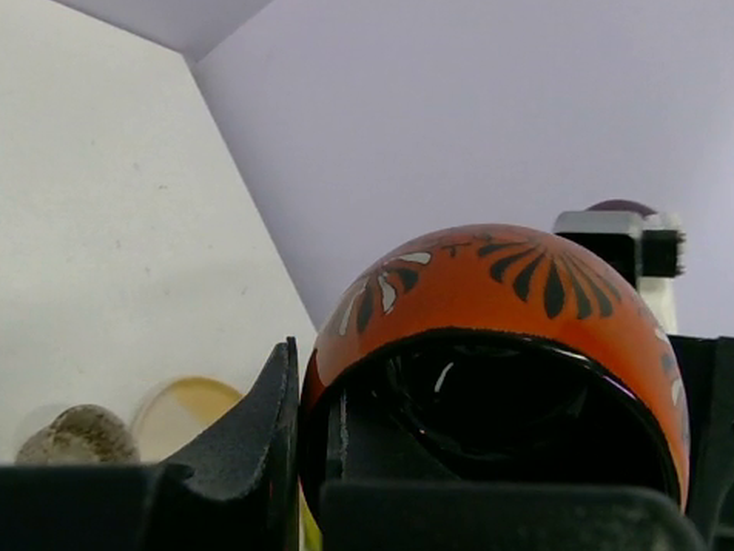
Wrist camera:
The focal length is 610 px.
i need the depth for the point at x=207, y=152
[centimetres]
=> 78.4 cm
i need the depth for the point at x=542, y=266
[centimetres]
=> 11.3 cm
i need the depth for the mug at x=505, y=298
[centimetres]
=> 10.5 cm
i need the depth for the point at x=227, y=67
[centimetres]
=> 88.2 cm
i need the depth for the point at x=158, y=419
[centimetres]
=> 48.5 cm
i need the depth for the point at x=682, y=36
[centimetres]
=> 67.8 cm
